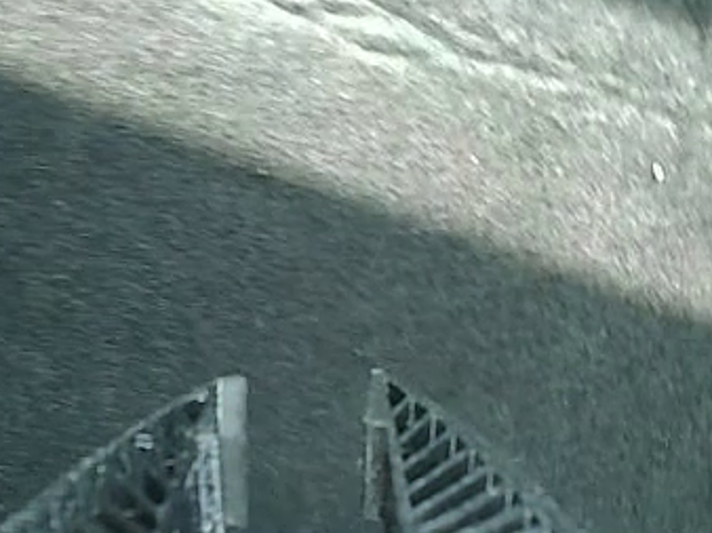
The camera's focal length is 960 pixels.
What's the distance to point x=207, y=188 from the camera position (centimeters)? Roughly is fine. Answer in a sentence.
That's 23 cm.
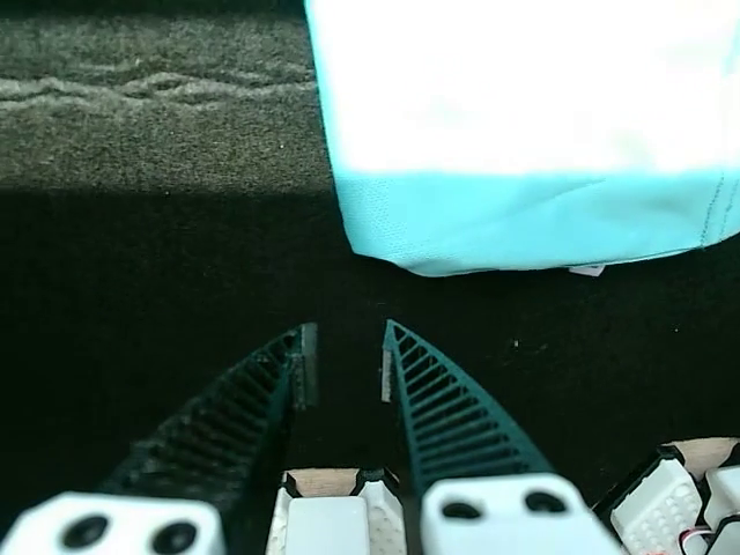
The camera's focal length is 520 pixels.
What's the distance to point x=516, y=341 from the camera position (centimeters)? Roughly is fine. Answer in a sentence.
That's 25 cm.
